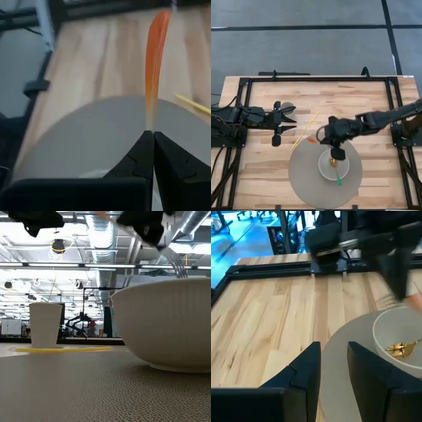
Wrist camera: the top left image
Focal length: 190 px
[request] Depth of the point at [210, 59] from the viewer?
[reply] The point at [210, 59] sits about 33.3 centimeters away.
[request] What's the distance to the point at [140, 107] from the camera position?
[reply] 33.1 centimeters.
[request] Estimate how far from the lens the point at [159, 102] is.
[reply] About 32.3 centimeters from the camera.
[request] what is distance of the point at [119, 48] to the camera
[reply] 41.8 centimeters, roughly.
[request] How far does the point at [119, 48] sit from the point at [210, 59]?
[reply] Close to 19.1 centimeters.
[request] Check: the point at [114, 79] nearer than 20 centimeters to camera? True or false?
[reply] false
